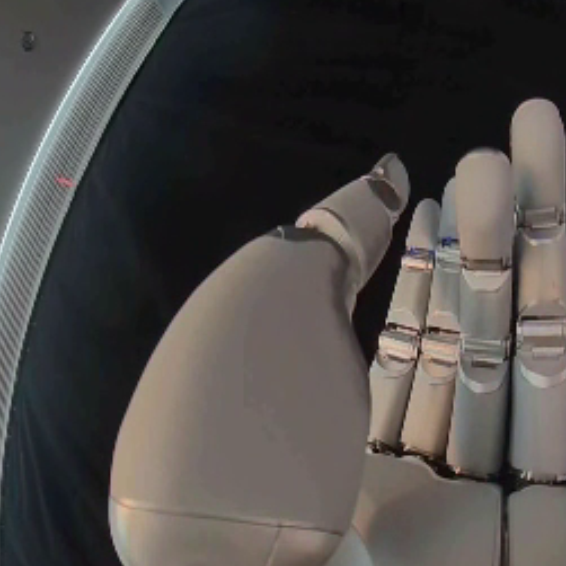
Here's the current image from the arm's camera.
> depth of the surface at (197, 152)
roughly 942 mm
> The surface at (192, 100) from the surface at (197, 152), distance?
roughly 226 mm
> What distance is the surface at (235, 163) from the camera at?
roughly 856 mm
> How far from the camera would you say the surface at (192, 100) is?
roughly 1037 mm
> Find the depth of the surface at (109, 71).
roughly 1214 mm
